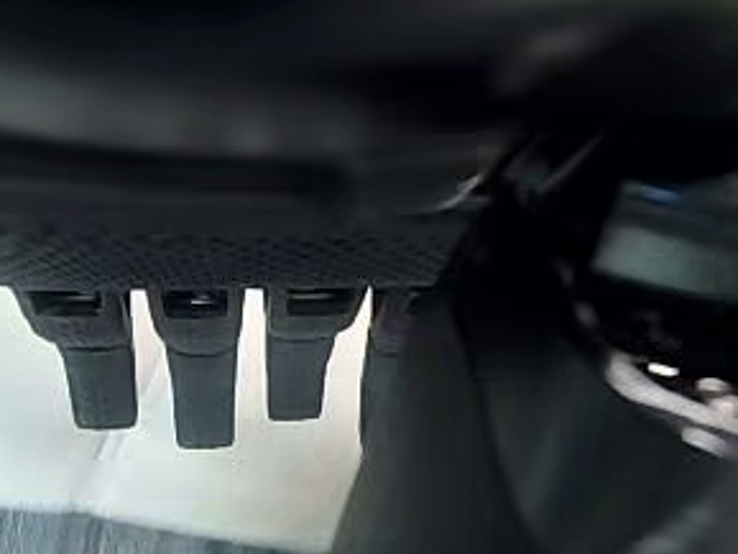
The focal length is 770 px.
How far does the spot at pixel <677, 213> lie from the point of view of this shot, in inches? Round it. 3in, roughly.
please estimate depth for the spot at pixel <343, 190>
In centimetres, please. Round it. That's 7cm.
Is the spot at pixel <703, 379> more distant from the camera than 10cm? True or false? false
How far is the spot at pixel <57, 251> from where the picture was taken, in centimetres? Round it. 8cm, roughly.
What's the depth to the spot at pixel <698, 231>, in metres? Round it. About 0.07m from the camera.
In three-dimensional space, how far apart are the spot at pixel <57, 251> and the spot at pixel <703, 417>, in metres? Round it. It's about 0.07m.
